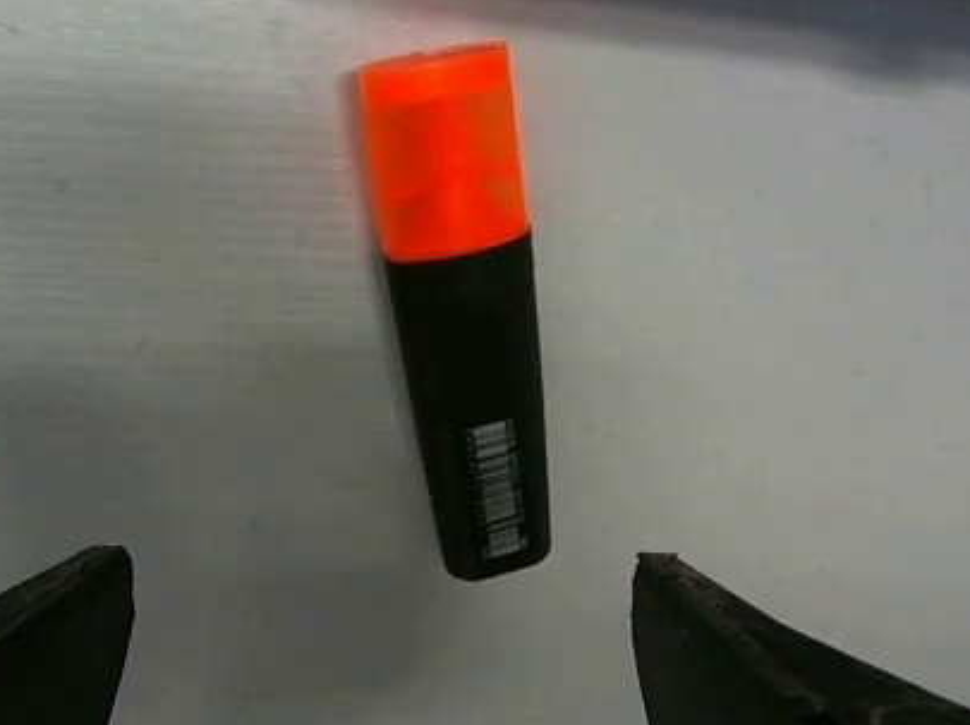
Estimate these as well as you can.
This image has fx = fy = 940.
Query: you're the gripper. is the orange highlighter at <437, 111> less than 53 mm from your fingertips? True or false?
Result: false
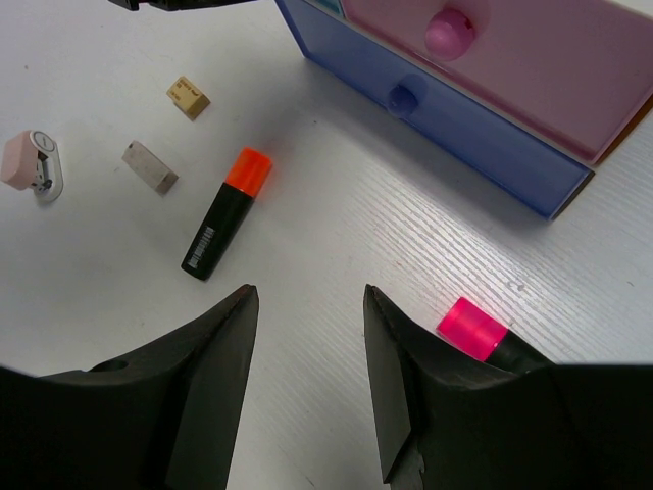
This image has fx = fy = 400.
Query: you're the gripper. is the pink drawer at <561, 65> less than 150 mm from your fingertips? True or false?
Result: true
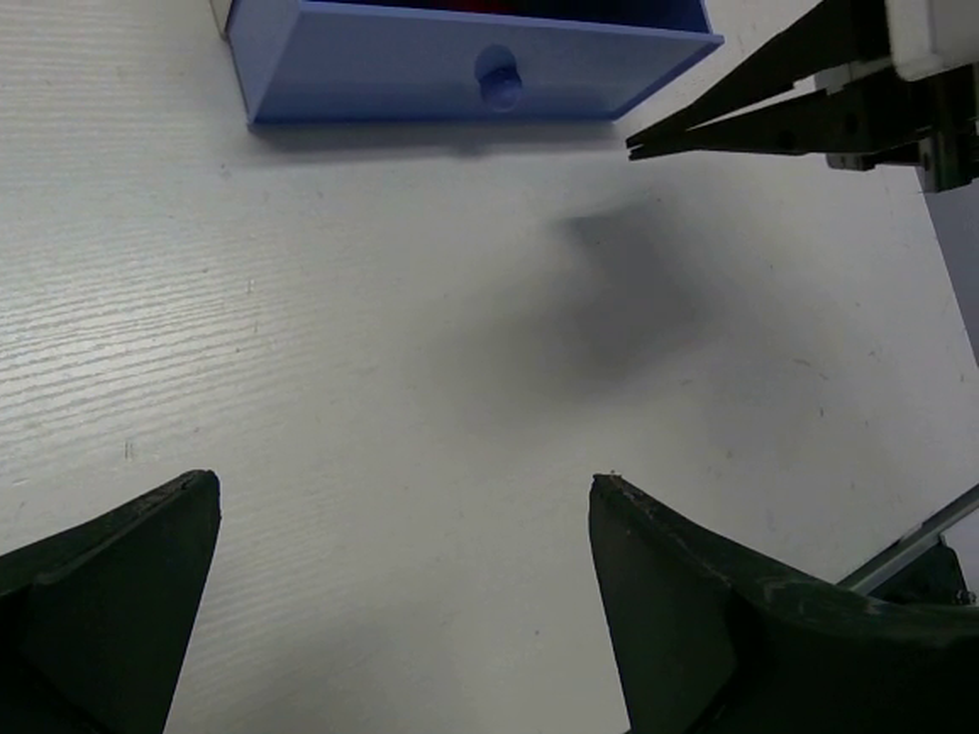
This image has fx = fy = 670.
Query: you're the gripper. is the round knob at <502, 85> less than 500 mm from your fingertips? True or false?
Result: true
